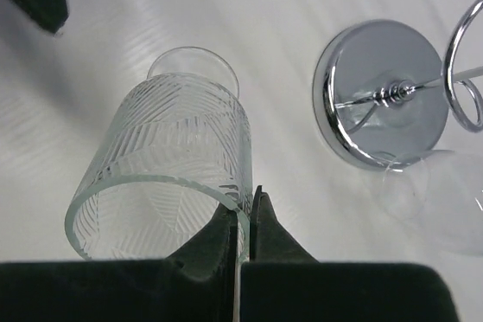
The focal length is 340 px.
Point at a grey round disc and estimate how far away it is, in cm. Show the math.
Position in the image: (378, 53)
Opposite edges: (368, 21), (389, 160)
Size in pixels = √((389 - 368)² + (160 - 21)²) = 141 px
Real size ≈ 13.2 cm
Distance from the camera = focal length × real size / size in pixels = 340 × 13.2 / 141 = 31.8 cm
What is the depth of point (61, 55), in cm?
25.6
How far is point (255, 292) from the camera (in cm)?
3.2
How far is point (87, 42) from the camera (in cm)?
26.1
